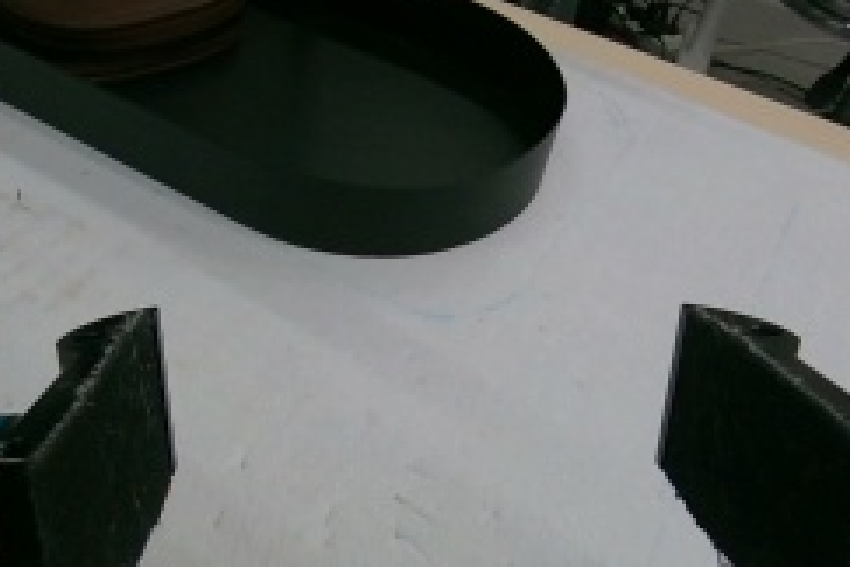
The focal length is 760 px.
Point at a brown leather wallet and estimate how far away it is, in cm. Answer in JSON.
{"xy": [117, 26], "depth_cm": 31.0}
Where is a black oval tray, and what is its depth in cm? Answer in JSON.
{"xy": [355, 131], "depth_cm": 31.4}
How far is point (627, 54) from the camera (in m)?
0.401
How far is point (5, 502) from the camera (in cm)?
7.3
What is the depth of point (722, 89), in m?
0.388
